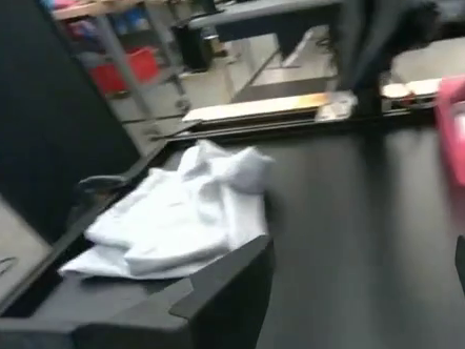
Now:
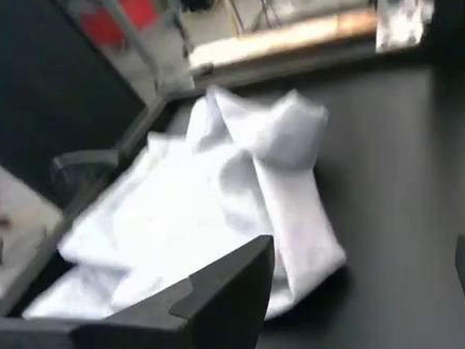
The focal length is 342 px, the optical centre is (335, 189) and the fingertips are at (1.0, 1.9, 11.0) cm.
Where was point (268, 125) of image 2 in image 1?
[234, 164]
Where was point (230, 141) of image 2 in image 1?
[208, 173]
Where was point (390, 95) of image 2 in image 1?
[321, 151]
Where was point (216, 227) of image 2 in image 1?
[192, 223]
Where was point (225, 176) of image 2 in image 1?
[202, 193]
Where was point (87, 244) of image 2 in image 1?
[104, 232]
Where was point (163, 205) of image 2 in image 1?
[158, 211]
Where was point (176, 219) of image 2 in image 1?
[166, 219]
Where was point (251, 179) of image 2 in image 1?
[219, 196]
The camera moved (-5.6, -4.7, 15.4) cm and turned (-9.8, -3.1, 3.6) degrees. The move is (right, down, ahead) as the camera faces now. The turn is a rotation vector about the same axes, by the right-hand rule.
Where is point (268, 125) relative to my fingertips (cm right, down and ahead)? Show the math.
Same point in image 1: (234, 164)
Lens distortion: small, but the point shifts too little to triangulate reliably
Depth by eye ≈ 26.2 cm
Right of the camera = (x - centre x) · depth / focal length = (268 - 335) · 26.2 / 342 = -5.1 cm
Down from the camera = (y - centre y) · depth / focal length = (125 - 189) · 26.2 / 342 = -4.9 cm
Offset = (right, down, depth) - fingertips = (-5.1, -4.9, 26.2) - (1.0, 1.9, 11.0) = (-6.1, -6.8, 15.2) cm
Between the fingers? no
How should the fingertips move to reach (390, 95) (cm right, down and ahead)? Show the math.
Same point in image 1: (321, 151)
Lens distortion: small
With the camera's turn undone = (321, 151) rotated by (9.8, 3.1, -3.6) degrees = (335, 91)
Parallax in x = 335 - 390 = -55 px
Pixels from centre = 335 - 335 = 0 px
Depth = (focal length · move right - pixels from centre · move ahead) / parallax = (342 · (-5.6) - 0 · 15.4) / (-55) = (-1915.2 - 0) / (-55) = -1915.2 / (-55) = 34.8 cm
Right of the camera = (x - centre x) · depth / focal length = (390 - 335) · 34.8 / 342 = 5.6 cm
Down from the camera = (y - centre y) · depth / focal length = (95 - 189) · 34.8 / 342 = -9.6 cm
Offset = (right, down, depth) - fingertips = (5.6, -9.6, 34.8) - (1.0, 1.9, 11.0) = (4.6, -11.5, 23.8) cm
Between the fingers? no
